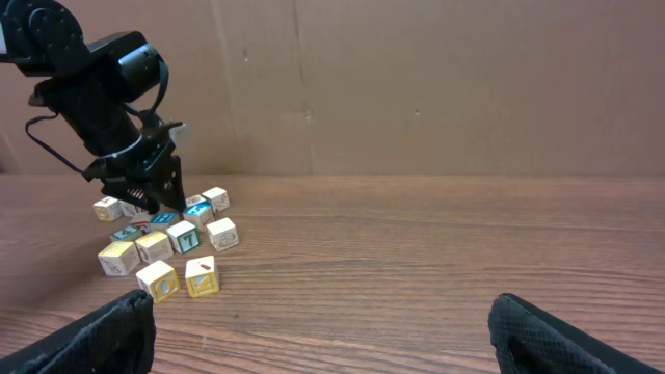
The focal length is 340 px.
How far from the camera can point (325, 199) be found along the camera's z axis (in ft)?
1.83

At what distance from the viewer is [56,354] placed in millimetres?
62

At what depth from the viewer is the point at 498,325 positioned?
92mm

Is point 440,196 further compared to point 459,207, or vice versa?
point 440,196

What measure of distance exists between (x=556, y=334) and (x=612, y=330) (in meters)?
0.31

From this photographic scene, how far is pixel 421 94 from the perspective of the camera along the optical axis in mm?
556

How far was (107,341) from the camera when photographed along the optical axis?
0.07 meters

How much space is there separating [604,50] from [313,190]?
1.583 ft

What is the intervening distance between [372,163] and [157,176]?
361 mm

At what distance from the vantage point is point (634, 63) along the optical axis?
1.574 ft

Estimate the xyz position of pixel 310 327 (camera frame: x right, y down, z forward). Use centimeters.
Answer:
(-1.8, 13.5, 32.0)

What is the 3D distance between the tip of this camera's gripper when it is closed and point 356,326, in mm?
244

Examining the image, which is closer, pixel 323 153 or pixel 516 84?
pixel 516 84

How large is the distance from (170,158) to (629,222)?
1.958 feet

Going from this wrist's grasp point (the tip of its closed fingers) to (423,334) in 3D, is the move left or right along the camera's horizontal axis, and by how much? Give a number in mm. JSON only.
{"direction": "right", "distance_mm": 85}

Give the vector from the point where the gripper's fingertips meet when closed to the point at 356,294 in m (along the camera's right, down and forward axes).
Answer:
(0.029, 0.080, 0.260)

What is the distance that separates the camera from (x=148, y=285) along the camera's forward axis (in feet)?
1.17

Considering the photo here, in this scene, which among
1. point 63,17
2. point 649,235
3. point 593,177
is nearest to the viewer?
point 63,17

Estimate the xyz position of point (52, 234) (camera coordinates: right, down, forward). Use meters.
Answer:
(-0.437, 0.077, 0.527)

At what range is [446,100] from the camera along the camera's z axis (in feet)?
1.81

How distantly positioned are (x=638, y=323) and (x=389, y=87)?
0.43 metres

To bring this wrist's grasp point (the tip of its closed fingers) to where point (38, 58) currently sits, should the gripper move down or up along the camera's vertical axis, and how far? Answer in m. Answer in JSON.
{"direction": "up", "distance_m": 0.152}

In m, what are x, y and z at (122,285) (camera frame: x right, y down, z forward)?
(-0.248, 0.119, 0.400)

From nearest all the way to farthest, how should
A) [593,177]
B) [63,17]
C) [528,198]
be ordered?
[63,17] < [528,198] < [593,177]

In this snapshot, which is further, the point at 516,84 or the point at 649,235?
the point at 516,84

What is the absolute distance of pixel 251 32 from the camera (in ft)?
1.86

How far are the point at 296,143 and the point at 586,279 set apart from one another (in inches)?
18.69
